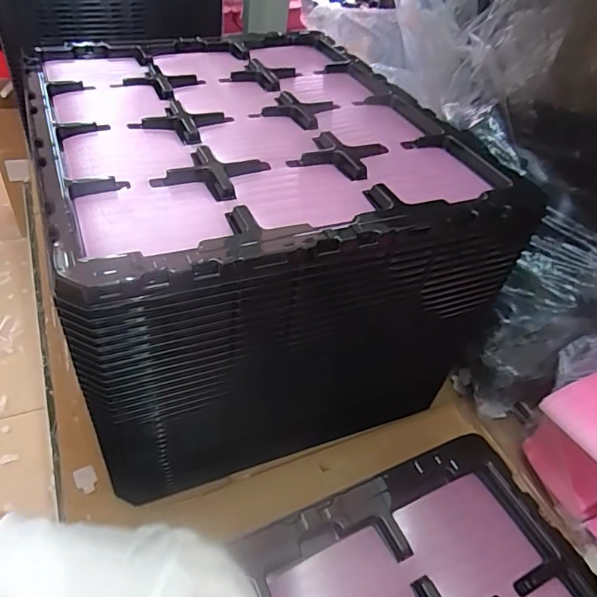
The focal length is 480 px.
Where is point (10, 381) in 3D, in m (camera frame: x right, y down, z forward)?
(-0.806, 0.233, 1.264)

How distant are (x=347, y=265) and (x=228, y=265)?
8.0 cm

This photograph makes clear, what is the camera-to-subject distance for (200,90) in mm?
453

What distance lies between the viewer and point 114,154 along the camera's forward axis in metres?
0.35

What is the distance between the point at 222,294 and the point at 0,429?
4.004 feet

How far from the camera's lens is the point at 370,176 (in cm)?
36.7

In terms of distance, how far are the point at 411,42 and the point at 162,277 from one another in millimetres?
573

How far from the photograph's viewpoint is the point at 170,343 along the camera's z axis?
0.29 meters

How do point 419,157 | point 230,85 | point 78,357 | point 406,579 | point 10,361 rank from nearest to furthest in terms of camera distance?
point 78,357, point 406,579, point 419,157, point 230,85, point 10,361

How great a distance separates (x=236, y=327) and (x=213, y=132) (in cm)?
18.7

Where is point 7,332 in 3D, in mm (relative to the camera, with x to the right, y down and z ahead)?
(-891, 103, 1378)

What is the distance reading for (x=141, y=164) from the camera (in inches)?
13.30

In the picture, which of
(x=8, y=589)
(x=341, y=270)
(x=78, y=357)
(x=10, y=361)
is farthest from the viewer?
(x=10, y=361)

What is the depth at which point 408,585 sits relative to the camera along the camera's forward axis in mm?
340

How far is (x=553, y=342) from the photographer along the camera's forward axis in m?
0.49

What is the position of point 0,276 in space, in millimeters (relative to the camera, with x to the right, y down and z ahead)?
(-1019, -77, 1531)

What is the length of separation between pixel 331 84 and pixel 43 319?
0.43 metres

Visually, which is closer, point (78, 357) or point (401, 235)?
point (78, 357)

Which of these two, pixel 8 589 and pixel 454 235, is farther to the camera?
pixel 454 235

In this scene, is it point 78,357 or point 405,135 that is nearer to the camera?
point 78,357

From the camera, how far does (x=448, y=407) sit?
53.2cm

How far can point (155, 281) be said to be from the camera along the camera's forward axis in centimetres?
25.2
